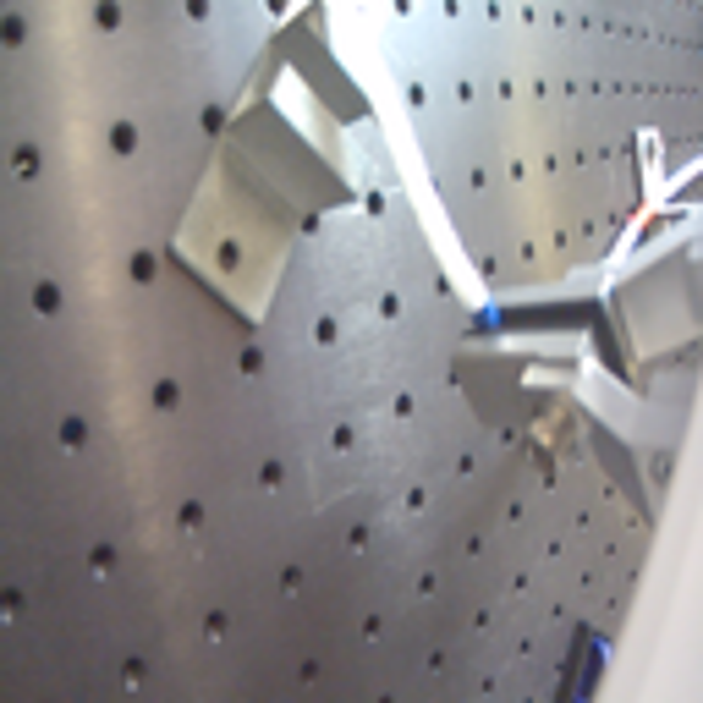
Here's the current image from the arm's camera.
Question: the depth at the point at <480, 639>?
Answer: 21.2cm

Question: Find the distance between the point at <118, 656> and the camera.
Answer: 13.0cm

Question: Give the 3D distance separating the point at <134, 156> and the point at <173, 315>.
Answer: 3.1cm

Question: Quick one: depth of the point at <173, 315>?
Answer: 13.8cm

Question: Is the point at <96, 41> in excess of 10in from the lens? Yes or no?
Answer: No

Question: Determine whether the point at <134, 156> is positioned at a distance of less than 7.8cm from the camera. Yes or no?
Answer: No

